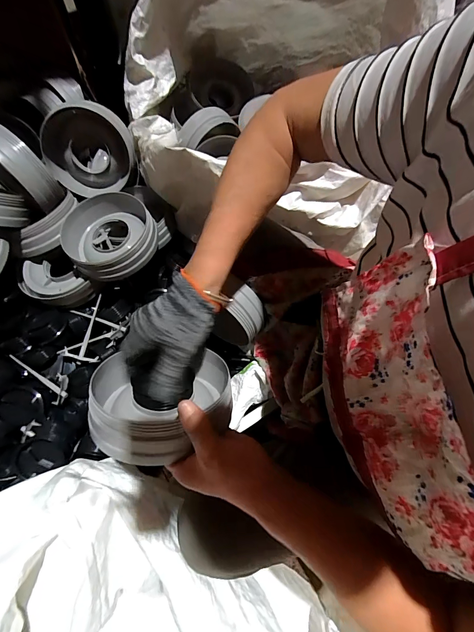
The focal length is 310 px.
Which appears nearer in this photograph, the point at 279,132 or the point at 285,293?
the point at 279,132

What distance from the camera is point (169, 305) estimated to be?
12.12 inches

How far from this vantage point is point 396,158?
0.230 meters

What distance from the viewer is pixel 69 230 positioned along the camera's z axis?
555 millimetres

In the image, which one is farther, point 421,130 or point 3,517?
point 3,517

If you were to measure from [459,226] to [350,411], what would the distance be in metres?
0.176

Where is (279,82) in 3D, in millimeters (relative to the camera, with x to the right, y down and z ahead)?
(128, -695, 912)

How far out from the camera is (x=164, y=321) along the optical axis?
303 millimetres

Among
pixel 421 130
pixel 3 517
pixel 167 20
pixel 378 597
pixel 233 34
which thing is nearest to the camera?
pixel 421 130

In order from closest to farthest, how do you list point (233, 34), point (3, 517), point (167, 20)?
point (3, 517)
point (167, 20)
point (233, 34)

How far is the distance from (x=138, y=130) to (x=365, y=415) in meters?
0.645

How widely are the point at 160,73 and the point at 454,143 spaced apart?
704 millimetres

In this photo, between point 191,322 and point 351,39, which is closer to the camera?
point 191,322

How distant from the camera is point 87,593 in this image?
345 millimetres

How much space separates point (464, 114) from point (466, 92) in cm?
1.1

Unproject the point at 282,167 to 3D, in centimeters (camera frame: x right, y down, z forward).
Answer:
(4.6, -15.2, 31.5)

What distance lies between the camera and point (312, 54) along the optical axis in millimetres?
801

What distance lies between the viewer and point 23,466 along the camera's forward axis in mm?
455

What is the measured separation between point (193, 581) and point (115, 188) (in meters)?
0.699

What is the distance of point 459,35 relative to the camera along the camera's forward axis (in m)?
0.181

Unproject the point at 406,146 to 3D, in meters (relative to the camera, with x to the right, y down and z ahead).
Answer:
(0.121, -0.122, 0.220)

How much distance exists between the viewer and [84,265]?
515mm

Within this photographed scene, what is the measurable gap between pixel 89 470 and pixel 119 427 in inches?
6.74
